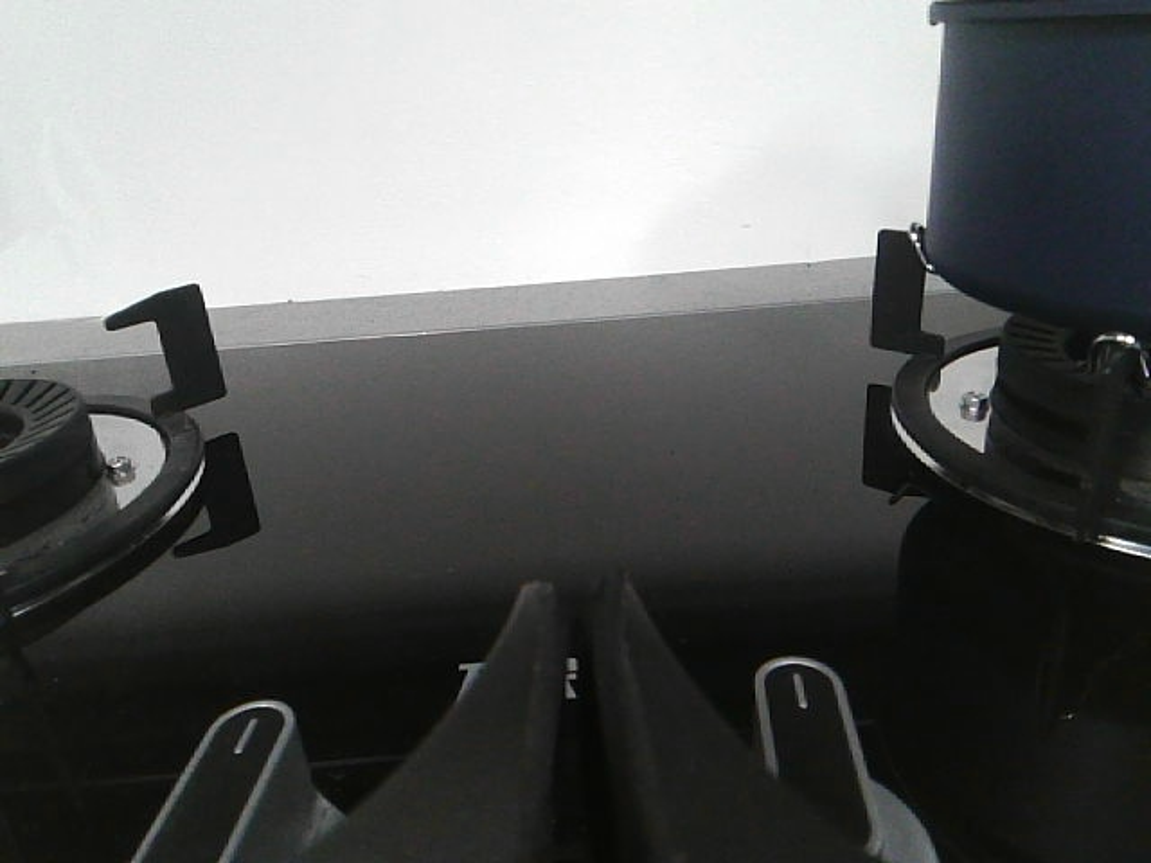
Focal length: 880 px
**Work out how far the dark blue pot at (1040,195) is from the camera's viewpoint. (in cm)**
23.9

